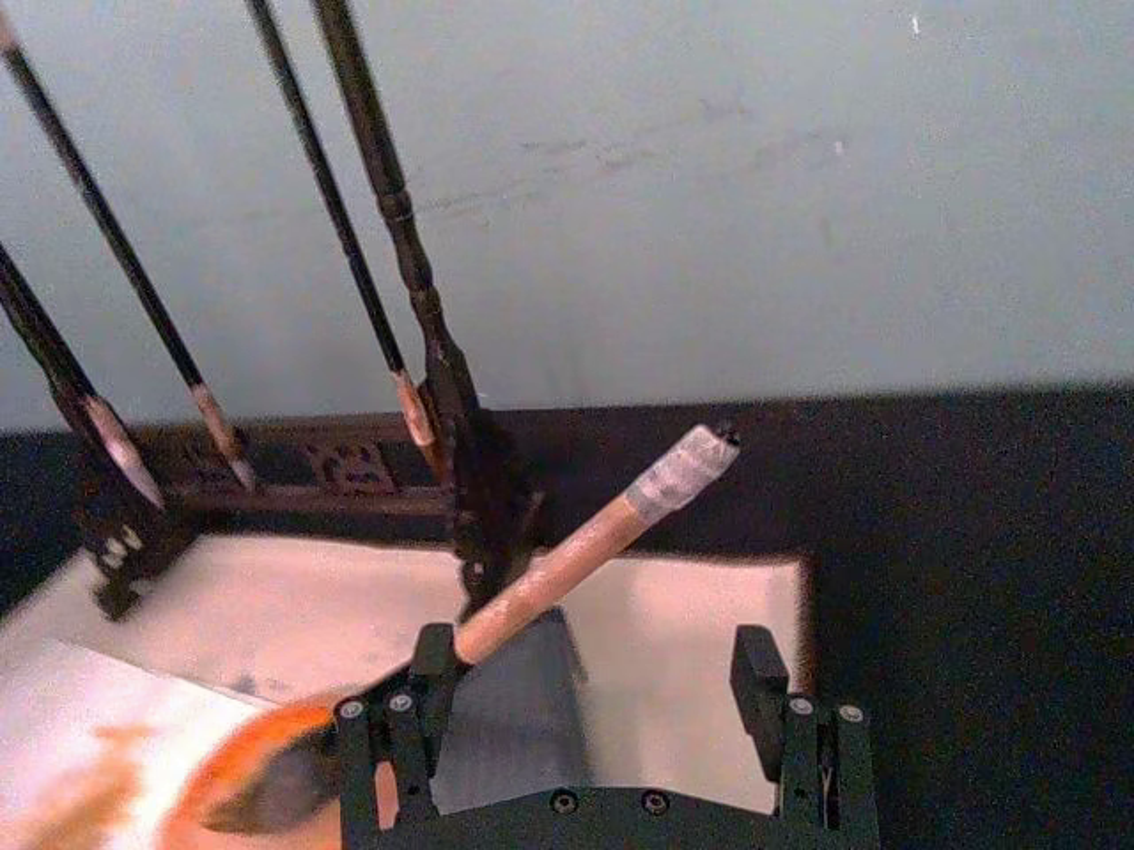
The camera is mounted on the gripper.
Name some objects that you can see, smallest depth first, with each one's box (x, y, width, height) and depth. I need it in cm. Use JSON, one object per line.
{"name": "wooden stick", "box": [455, 425, 284, 239], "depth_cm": 19.3}
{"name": "white paper sheet", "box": [0, 641, 259, 209], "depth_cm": 35.7}

